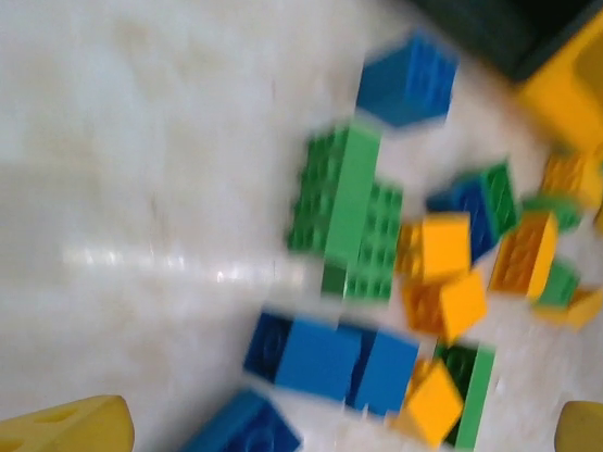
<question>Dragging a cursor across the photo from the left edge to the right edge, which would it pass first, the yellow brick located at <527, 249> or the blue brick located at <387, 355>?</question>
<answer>the blue brick</answer>
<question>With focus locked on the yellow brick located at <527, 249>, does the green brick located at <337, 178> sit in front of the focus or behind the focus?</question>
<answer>in front of the focus</answer>
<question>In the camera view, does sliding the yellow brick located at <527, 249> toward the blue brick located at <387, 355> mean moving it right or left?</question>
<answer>left</answer>
